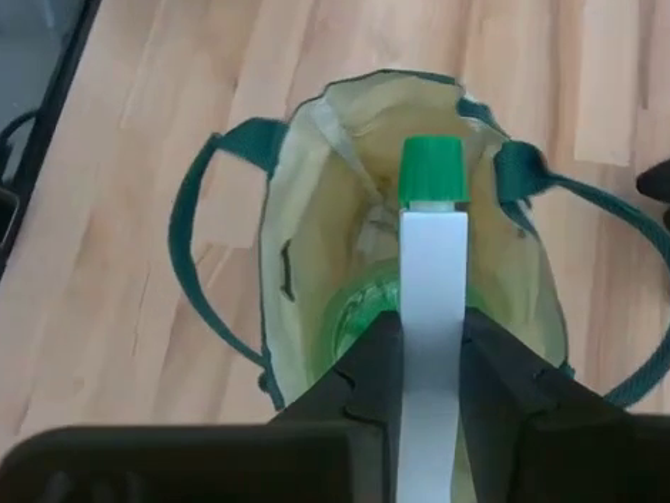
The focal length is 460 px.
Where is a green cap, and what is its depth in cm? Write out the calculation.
Pixel: (432, 170)
Edge pixels: (429, 135), (434, 202)
Apparent size = sqrt((434 - 429)**2 + (202 - 135)**2) = 67 px
Physical size ~ 1.5 cm
Distance = focal length * physical size / apparent size = 460 * 1.5 / 67 = 10.3 cm
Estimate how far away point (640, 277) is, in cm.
32.6
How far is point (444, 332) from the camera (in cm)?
9.7
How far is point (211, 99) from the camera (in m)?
0.385
